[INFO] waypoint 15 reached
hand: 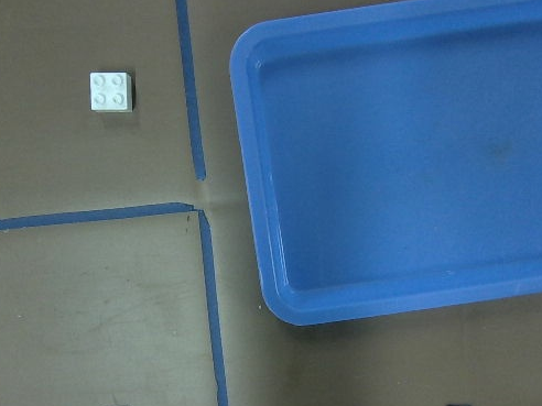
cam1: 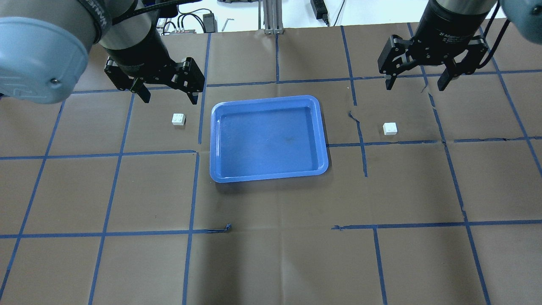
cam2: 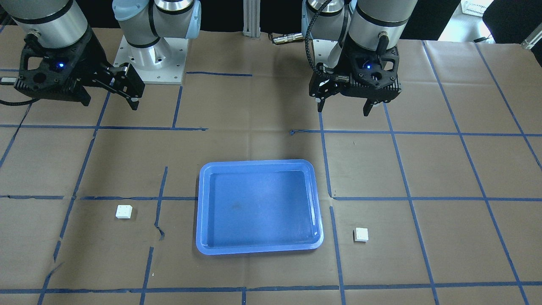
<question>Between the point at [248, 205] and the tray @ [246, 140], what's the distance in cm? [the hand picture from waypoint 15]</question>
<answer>6.7</answer>
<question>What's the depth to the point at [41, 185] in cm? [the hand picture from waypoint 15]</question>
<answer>47.2</answer>
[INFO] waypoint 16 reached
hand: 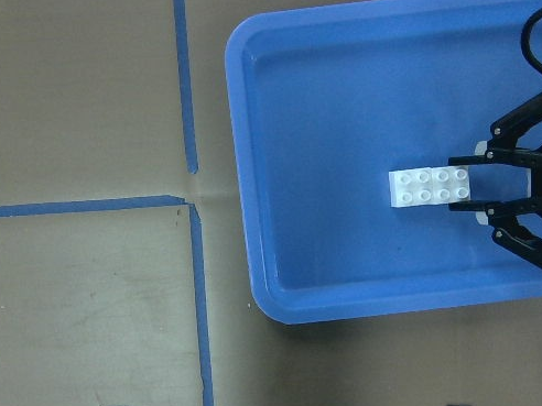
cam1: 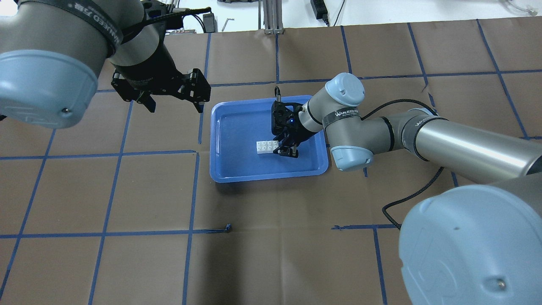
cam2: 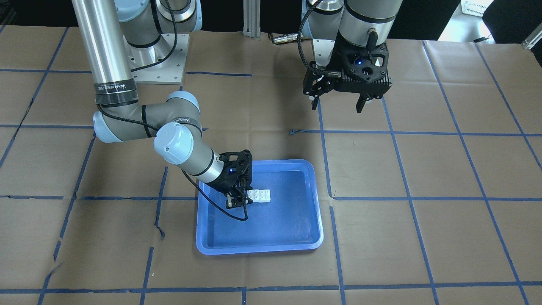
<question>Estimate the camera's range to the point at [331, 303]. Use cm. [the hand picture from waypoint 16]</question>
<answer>45.3</answer>
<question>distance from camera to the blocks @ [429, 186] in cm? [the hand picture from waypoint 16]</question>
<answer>45.4</answer>
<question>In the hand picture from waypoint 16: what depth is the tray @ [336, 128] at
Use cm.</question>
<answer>46.9</answer>
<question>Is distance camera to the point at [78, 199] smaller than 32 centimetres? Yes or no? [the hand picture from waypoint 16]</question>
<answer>No</answer>
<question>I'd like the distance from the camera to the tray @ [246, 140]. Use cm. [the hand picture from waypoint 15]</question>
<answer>44.5</answer>
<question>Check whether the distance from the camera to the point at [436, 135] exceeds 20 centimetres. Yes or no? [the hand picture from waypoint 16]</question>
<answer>Yes</answer>
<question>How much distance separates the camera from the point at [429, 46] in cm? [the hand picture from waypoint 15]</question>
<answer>47.4</answer>
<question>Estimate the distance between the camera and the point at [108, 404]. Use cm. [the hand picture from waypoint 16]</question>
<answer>47.2</answer>
